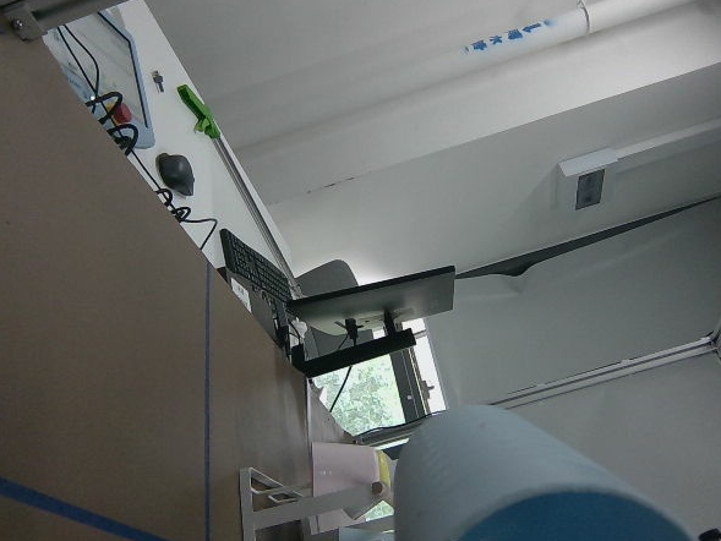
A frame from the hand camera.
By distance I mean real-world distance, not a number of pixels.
As the crow flies, point x=294, y=85 to point x=25, y=7 is 233.3 cm.
Comparing how far point x=443, y=298 and point x=227, y=398 are from the camera, the nearer is point x=227, y=398.
The actual distance between point x=227, y=398 and point x=443, y=298 is close to 63.5 cm.
From the viewpoint of this photo, point x=539, y=437 is 21.9 cm away.
Point x=154, y=425 lies at roughly 54.2 cm from the camera.
Point x=539, y=437 lies at a distance from point x=154, y=425 of about 42.6 cm.
The distance from the camera to point x=25, y=7 is 48.4 cm.
The scene depth at point x=294, y=85 is 272.1 cm.
